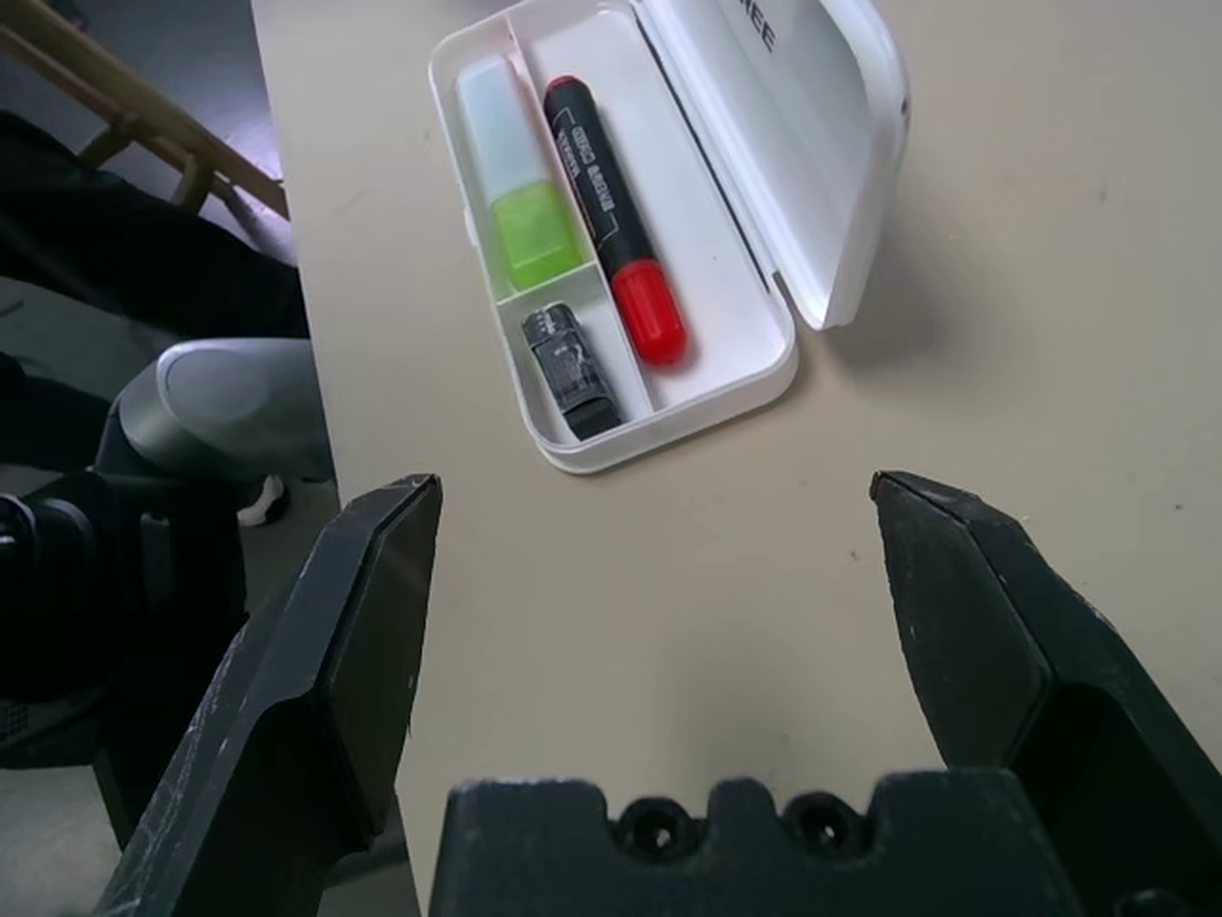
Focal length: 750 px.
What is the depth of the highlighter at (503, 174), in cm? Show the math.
Real span ≈ 2.7 cm
Edges: (477, 183), (546, 160)
Span in the image = √((546 - 477)² + (183 - 160)²) = 73 px
Depth = focal length × real span / span in the image = 750 × 2.7 / 73 = 27.7 cm
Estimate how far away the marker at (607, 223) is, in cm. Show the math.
Real span ≈ 1.7 cm
Edges: (590, 230), (638, 212)
Span in the image = √((638 - 590)² + (230 - 212)²) = 51 px
Depth = focal length × real span / span in the image = 750 × 1.7 / 51 = 25.0 cm
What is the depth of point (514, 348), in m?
0.251
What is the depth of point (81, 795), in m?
1.135
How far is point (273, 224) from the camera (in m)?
1.438
